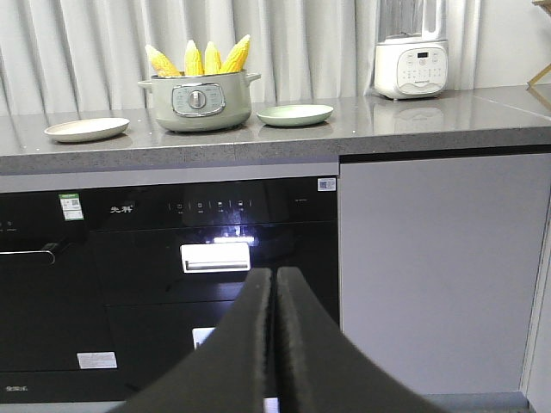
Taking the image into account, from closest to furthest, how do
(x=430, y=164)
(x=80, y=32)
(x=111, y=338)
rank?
(x=430, y=164)
(x=111, y=338)
(x=80, y=32)

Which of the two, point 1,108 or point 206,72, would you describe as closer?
point 206,72

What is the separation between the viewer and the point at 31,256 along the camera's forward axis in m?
1.014

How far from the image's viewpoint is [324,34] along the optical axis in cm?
146.2

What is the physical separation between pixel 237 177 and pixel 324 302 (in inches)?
15.31

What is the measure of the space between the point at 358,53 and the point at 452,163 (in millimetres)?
689

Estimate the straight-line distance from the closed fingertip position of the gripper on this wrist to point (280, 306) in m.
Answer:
0.022

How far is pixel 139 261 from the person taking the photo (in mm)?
1045

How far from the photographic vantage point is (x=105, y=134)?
1.029 m

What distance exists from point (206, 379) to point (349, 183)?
0.907 m

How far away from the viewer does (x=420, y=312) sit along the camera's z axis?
107.1 centimetres

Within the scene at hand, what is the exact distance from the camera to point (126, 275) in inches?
41.74

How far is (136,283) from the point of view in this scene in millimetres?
1067

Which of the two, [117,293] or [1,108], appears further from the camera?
[1,108]

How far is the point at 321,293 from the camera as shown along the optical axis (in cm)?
106.4

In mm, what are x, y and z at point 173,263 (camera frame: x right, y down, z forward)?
(-252, 172, 1045)

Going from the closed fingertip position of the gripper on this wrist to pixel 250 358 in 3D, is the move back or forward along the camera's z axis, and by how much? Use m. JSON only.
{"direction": "back", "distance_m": 0.047}

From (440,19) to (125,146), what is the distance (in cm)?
96.0

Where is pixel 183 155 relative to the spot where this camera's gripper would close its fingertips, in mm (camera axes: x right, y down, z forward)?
(-204, -114, 816)

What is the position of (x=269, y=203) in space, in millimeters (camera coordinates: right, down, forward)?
(-15, 23, 985)

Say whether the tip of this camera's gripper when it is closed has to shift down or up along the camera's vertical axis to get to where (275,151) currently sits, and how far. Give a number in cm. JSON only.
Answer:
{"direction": "up", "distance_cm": 12.1}

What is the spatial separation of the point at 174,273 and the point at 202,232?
0.441 feet

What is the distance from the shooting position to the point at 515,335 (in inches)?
42.77

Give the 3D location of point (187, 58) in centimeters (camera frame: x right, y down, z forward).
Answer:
(-24.0, -36.2, 115.1)

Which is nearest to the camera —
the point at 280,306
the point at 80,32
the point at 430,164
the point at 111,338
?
the point at 280,306

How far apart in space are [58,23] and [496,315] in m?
1.619

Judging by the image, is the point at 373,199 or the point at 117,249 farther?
the point at 117,249
